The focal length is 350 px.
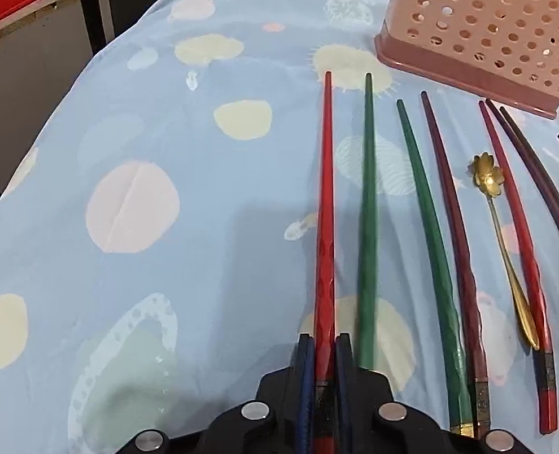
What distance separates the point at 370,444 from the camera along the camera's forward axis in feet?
0.202

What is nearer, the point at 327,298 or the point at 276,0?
the point at 327,298

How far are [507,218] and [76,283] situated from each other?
0.223 meters

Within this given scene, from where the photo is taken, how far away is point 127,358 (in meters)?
0.114

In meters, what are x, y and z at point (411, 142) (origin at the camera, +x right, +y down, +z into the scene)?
(0.078, -0.052, 0.194)

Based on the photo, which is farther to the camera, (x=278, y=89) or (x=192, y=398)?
(x=278, y=89)

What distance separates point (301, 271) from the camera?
14.2 cm

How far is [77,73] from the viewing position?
1.744ft

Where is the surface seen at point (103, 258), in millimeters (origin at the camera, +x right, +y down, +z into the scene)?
(-77, 12, 137)

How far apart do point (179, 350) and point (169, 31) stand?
0.255 metres

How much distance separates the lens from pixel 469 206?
0.171 metres

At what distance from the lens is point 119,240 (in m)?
0.142

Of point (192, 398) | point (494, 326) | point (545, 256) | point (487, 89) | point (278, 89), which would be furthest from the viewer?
point (487, 89)

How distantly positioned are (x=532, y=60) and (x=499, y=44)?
0.116 ft

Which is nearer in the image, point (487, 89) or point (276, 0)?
point (487, 89)

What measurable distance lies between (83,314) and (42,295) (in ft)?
0.083

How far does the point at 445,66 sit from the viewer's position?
0.237 metres

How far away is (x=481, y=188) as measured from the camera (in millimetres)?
178

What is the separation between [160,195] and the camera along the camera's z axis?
158mm

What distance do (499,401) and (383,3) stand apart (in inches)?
14.99

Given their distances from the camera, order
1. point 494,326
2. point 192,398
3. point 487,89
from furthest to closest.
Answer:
1. point 487,89
2. point 494,326
3. point 192,398

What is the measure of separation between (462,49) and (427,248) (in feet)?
0.595

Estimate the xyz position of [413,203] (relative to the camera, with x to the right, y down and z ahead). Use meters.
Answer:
(0.068, -0.013, 0.169)
